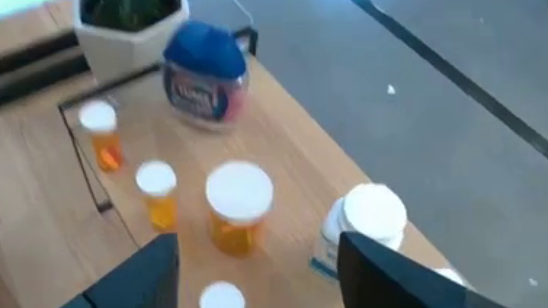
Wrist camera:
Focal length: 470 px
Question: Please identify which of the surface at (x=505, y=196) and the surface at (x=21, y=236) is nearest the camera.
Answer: surface at (x=21, y=236)

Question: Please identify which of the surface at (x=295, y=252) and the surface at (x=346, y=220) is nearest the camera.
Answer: surface at (x=346, y=220)

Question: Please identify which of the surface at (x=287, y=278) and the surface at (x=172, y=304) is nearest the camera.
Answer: surface at (x=172, y=304)

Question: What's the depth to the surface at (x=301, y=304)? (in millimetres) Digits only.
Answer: 344

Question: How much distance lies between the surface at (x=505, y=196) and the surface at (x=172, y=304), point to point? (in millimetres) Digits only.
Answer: 1762

